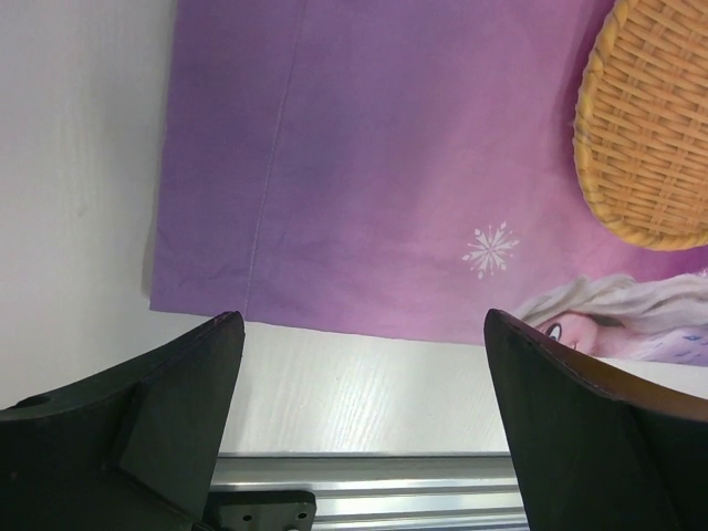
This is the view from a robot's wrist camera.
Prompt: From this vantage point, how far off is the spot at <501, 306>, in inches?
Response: 10.9 inches.

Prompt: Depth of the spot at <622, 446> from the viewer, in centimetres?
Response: 6.9 centimetres.

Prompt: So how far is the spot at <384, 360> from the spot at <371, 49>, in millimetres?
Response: 181 millimetres.

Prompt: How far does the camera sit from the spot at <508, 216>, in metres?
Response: 0.248 metres.

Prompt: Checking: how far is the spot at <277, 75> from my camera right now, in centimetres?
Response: 19.0 centimetres.

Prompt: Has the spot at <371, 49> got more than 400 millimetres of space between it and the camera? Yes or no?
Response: No.

